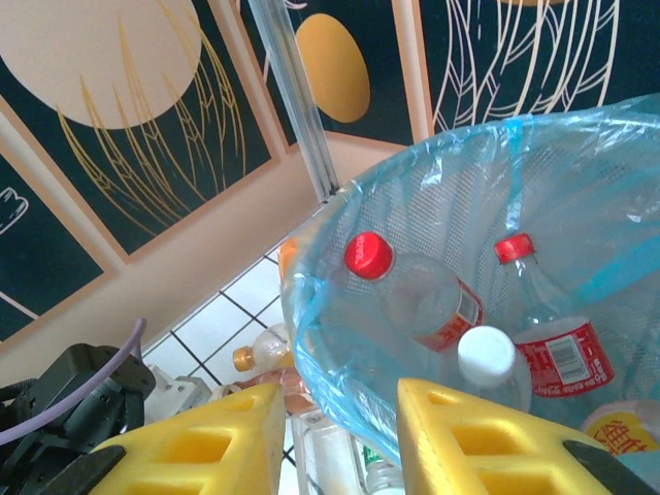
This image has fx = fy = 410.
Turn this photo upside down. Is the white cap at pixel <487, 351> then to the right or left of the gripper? left
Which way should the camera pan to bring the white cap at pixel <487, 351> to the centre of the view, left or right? right
